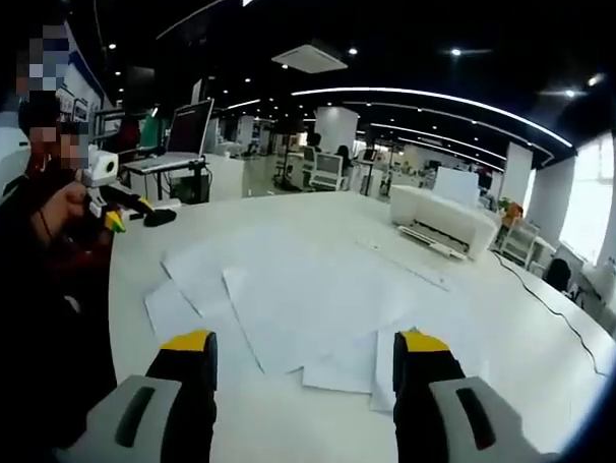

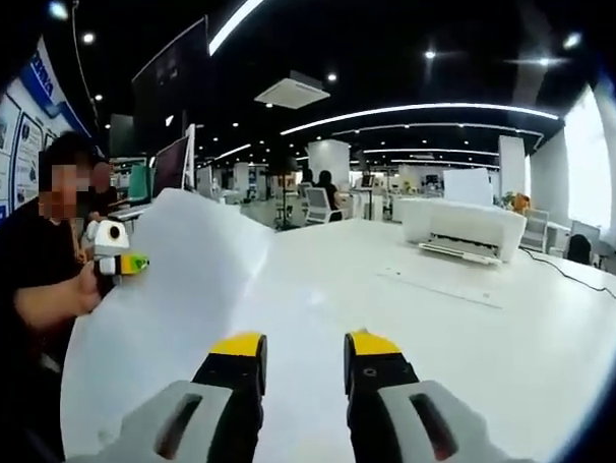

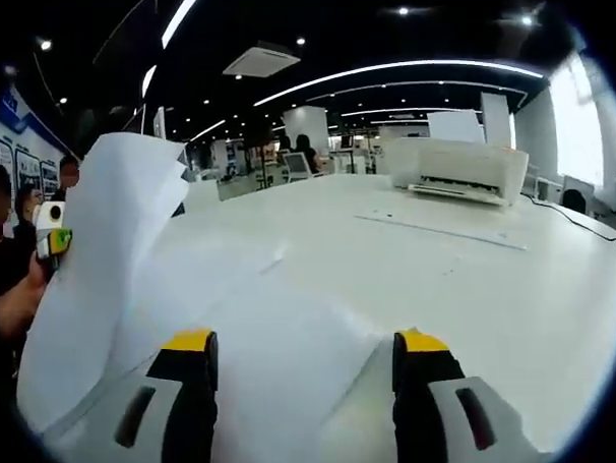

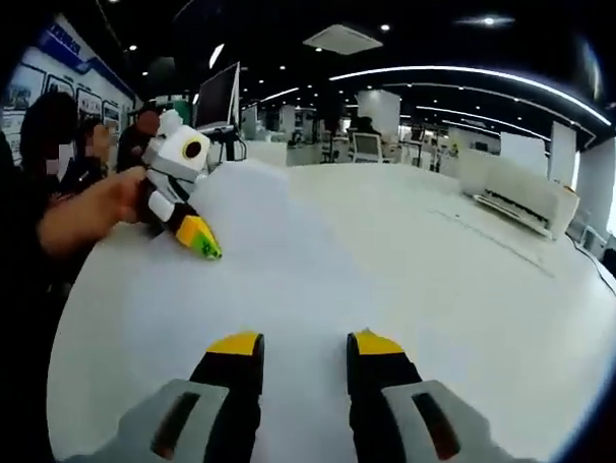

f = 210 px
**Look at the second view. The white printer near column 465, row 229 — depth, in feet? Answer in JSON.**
{"result_ft": 1.7}

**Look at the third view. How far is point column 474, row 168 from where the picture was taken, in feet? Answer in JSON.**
{"result_ft": 1.4}

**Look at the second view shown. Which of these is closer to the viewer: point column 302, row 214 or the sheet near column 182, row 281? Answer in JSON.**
{"result": "sheet near column 182, row 281"}

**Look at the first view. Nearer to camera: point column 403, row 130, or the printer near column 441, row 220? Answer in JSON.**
{"result": "printer near column 441, row 220"}

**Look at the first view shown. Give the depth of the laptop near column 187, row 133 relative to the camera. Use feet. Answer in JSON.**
{"result_ft": 2.4}

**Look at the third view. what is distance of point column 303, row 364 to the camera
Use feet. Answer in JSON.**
{"result_ft": 0.4}

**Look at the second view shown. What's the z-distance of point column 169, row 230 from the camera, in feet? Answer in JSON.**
{"result_ft": 0.7}

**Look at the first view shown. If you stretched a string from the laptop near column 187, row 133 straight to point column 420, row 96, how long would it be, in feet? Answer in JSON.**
{"result_ft": 16.2}

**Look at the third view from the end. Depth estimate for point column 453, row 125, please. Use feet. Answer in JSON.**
{"result_ft": 12.4}

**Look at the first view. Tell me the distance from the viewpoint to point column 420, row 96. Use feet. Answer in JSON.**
{"result_ft": 11.8}

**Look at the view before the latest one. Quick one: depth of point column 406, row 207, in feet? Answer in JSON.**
{"result_ft": 1.3}

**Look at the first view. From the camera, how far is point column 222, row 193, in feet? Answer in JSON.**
{"result_ft": 6.9}

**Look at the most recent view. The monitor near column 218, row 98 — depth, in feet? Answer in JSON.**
{"result_ft": 2.1}

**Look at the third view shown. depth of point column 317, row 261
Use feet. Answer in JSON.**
{"result_ft": 0.8}

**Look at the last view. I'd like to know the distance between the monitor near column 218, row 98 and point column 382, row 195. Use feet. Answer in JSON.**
{"result_ft": 2.2}

